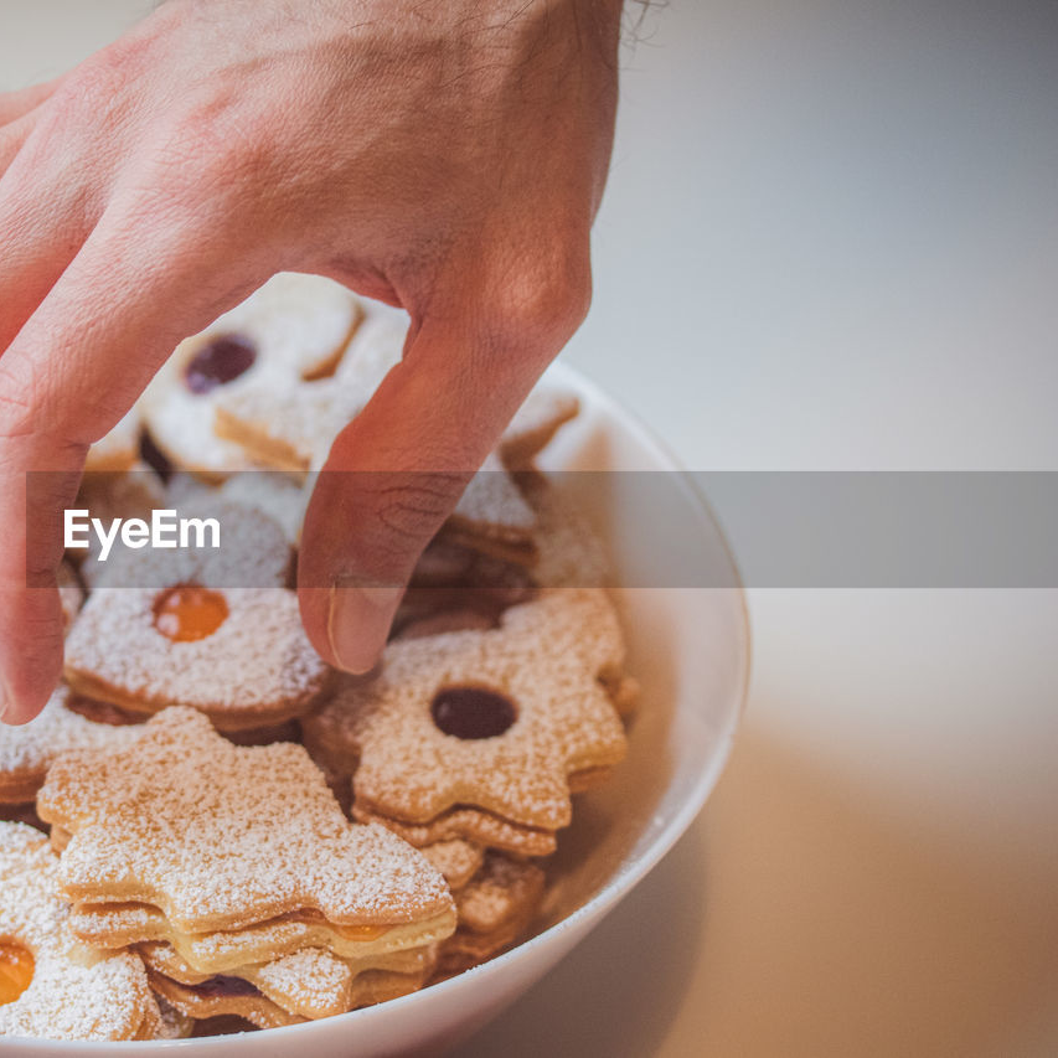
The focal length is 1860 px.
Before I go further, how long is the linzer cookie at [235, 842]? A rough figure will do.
The physical length of the linzer cookie at [235, 842] comes to roughly 0.07 m.
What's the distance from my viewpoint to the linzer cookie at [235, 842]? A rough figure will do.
The camera is separated from the linzer cookie at [235, 842] by 0.30 m.
